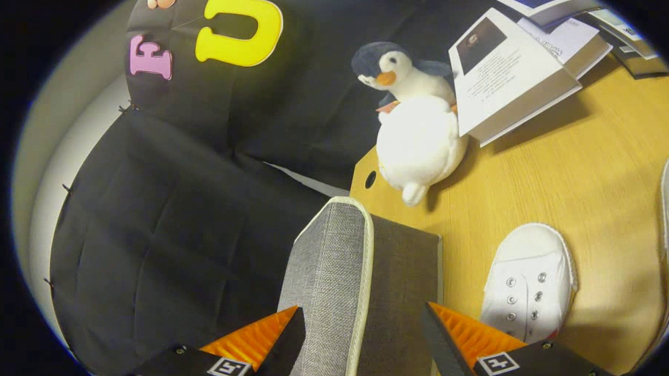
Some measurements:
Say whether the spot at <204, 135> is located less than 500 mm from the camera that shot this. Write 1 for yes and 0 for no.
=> 0
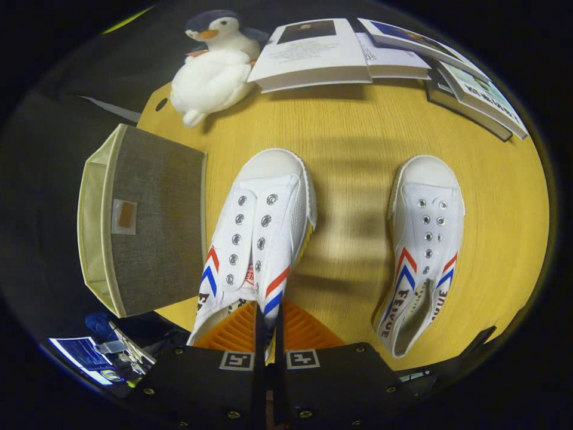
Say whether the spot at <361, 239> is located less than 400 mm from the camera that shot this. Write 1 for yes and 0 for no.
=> 1
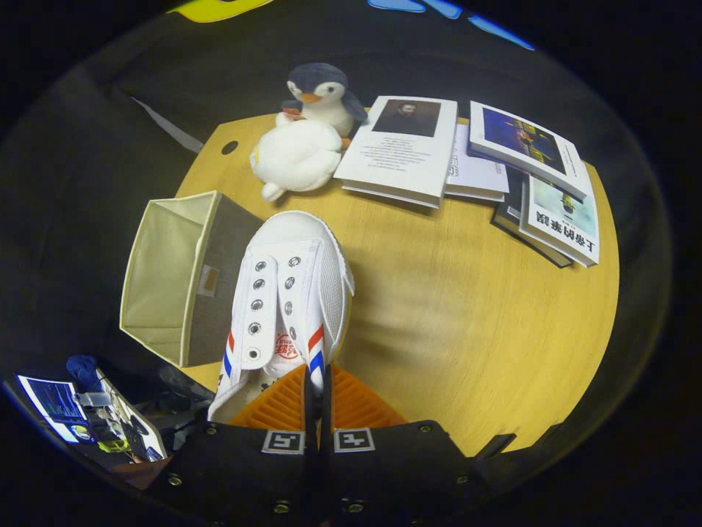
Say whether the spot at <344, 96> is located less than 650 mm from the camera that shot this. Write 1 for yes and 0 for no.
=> 1
